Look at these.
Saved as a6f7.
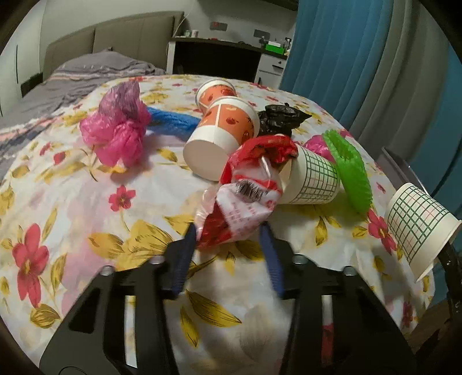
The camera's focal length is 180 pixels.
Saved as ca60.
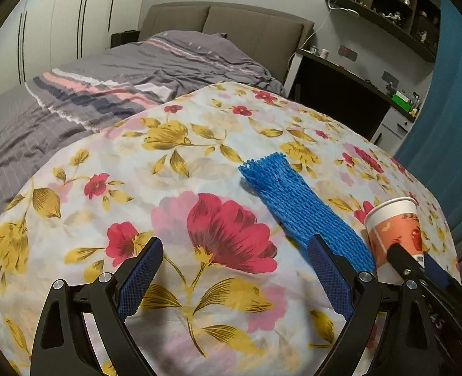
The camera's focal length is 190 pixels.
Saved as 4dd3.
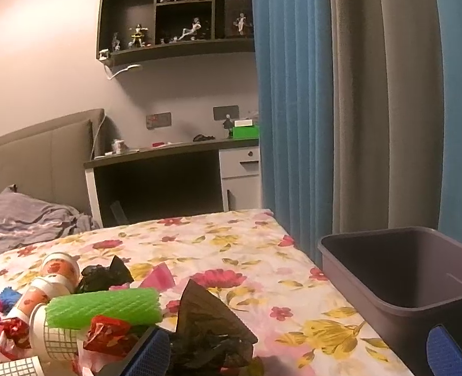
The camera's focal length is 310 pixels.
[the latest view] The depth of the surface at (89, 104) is 1.99 metres.
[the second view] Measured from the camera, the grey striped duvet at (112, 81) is 0.61 metres away.
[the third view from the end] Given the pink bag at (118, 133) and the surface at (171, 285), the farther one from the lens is the pink bag at (118, 133).
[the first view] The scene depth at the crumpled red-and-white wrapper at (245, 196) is 0.11 metres.
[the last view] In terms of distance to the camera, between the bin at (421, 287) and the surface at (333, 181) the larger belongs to the surface at (333, 181).
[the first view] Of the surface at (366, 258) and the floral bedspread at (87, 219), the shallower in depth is the floral bedspread at (87, 219).
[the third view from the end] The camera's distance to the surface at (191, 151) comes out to 0.16 metres.
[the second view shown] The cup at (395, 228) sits 0.12 metres from the camera.
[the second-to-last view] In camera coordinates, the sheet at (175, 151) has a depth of 0.20 metres.
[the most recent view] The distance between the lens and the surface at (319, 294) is 0.38 metres.
